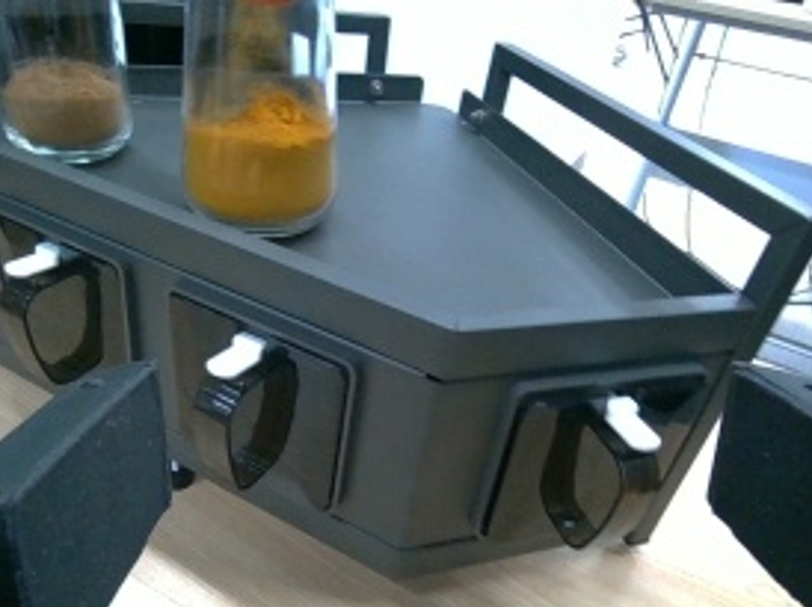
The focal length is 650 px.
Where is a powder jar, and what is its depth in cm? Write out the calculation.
Location: (259, 90)
Opposite edges: (185, 118), (336, 118)
Size in the image = 336 - 185 = 151 px
Physical size ≈ 5.9 cm
Depth = focal length · physical size / size in the image = 650 · 5.9 / 151 = 25.4 cm
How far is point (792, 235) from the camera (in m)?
0.22
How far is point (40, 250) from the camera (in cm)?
27.0
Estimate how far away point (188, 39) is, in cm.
23.6
